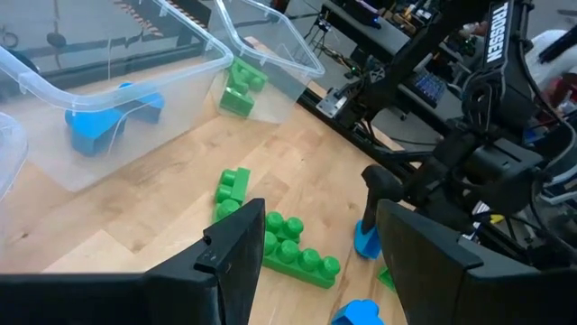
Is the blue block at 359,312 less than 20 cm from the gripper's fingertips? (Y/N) N
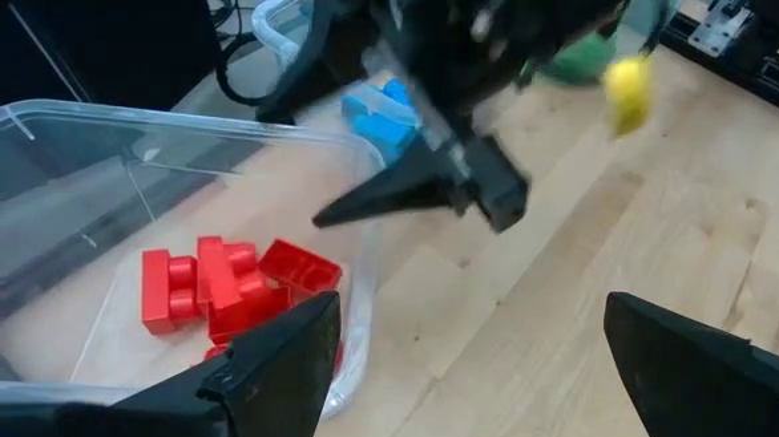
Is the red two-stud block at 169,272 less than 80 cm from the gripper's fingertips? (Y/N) Y
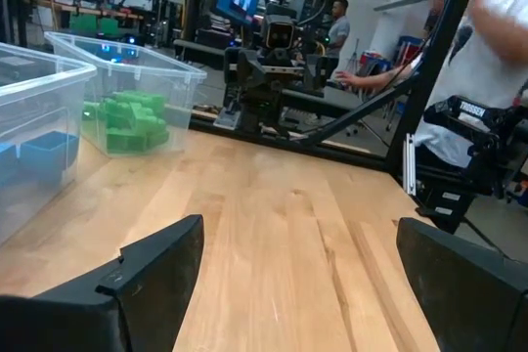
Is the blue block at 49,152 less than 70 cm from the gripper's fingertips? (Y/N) Y
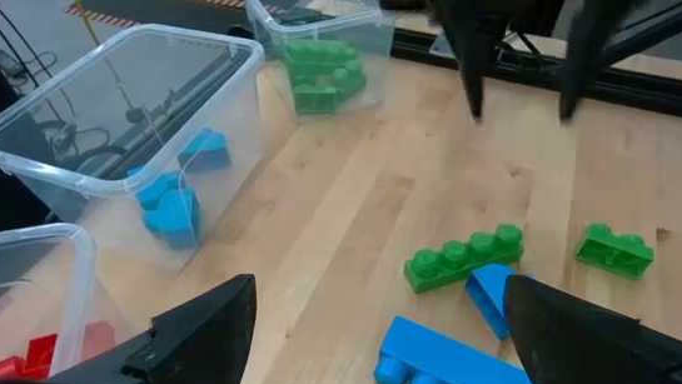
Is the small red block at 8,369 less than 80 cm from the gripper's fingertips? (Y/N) Y
